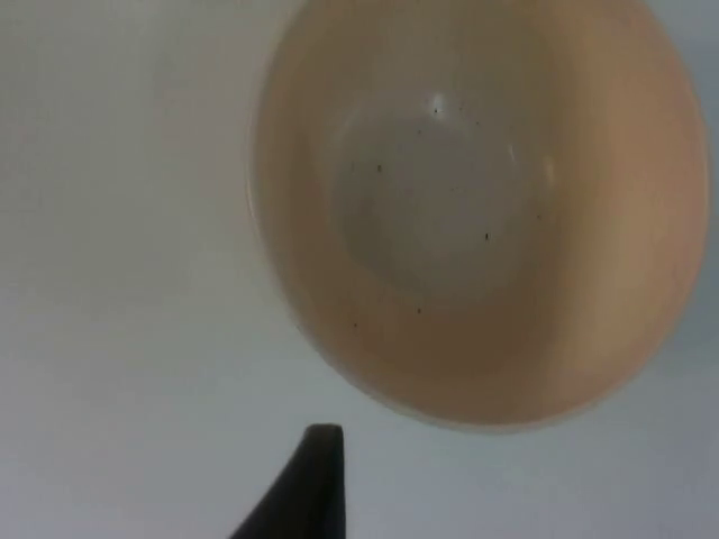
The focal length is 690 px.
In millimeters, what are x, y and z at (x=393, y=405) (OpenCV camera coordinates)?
(8, 35, 193)

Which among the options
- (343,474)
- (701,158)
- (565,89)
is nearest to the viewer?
(343,474)

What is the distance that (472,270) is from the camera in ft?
0.87

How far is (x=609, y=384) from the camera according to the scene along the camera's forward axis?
0.21 meters

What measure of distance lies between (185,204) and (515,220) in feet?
0.41

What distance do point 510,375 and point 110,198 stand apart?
144 millimetres

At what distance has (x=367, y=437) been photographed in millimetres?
254

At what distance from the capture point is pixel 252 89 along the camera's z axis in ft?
0.80

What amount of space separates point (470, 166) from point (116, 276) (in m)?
0.14

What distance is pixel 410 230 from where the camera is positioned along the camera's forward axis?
10.24 inches

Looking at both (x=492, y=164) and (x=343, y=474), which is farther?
(x=492, y=164)

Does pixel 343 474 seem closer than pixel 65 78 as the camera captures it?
Yes

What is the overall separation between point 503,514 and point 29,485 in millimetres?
170

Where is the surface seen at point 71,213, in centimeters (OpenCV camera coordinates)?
(-9.5, -2.2, 22.5)

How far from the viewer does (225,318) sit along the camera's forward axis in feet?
0.79

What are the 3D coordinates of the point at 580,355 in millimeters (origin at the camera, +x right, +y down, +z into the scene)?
(71, 24, 227)

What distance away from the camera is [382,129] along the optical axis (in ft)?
0.85

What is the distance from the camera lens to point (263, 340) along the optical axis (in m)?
0.24

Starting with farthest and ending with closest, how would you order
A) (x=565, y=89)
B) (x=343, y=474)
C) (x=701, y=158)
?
(x=565, y=89)
(x=701, y=158)
(x=343, y=474)

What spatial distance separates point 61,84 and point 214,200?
2.36 inches

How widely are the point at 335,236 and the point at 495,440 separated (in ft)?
0.34

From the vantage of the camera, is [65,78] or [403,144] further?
[403,144]

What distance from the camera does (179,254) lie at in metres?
0.23
